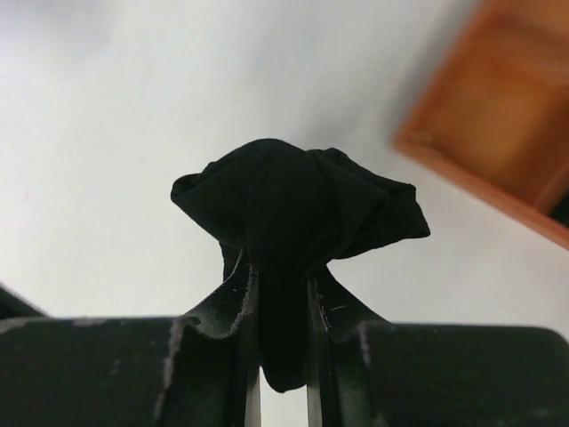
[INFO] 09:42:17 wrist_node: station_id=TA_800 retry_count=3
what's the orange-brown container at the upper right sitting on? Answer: a pale, whitish surface
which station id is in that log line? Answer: TA_800
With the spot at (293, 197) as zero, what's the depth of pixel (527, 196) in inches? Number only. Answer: 4.1
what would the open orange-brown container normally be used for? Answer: It's normally used for holding or sorting items.
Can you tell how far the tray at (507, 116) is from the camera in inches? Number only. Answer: 9.1
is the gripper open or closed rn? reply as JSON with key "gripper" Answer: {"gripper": "closed"}
